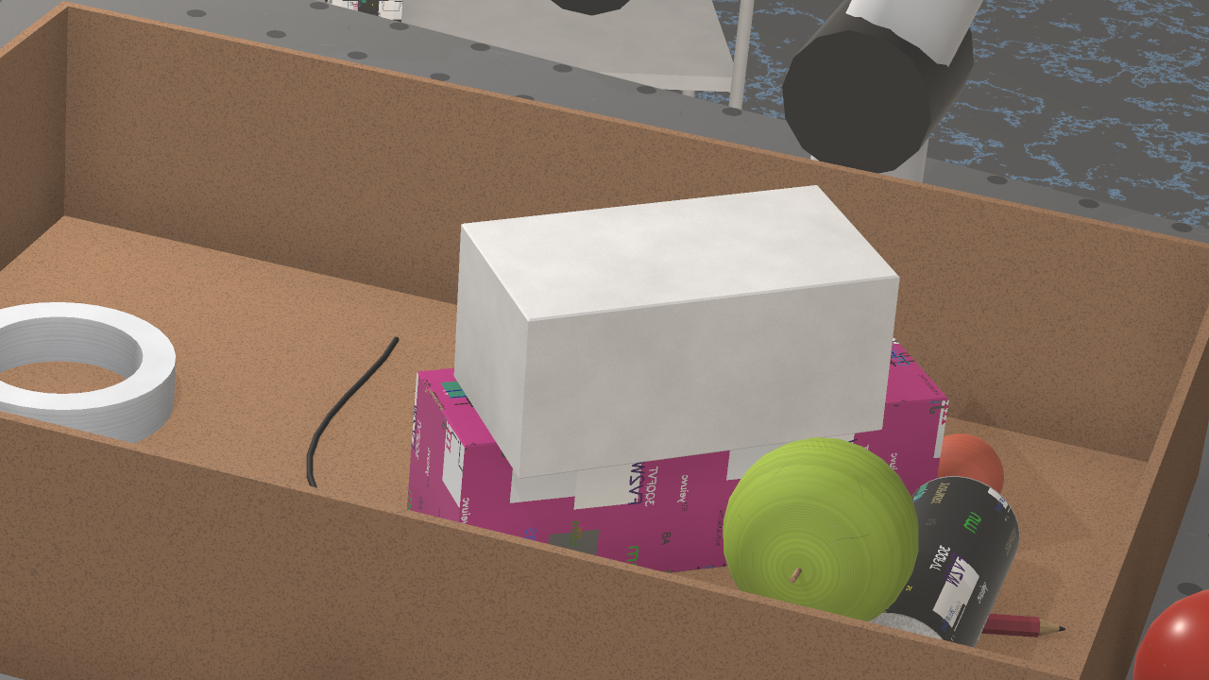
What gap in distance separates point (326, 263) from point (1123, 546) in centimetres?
54.4

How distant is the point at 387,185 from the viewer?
1.741m

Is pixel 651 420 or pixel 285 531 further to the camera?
pixel 651 420

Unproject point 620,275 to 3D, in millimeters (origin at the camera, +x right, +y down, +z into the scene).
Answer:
(7, -27, 1459)

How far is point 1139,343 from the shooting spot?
1.650m

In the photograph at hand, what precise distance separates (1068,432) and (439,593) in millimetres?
443

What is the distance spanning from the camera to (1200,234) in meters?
1.918

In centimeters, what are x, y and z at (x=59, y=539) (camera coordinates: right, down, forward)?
(-21.8, 8.0, 139.5)

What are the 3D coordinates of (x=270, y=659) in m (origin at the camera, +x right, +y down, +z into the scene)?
(-0.133, 0.127, 1.388)

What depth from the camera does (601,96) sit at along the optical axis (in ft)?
6.607

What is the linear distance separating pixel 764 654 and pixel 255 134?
544 millimetres

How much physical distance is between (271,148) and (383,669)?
1.474ft

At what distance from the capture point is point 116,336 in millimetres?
1654

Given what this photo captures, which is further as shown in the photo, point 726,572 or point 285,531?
point 726,572

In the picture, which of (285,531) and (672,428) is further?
(672,428)

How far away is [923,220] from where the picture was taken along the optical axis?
1658mm

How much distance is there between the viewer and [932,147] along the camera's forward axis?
13.578 ft

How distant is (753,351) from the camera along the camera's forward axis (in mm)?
1467

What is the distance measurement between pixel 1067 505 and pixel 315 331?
0.379 metres

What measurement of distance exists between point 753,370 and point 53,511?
0.299 m

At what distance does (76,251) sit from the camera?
177.3 centimetres
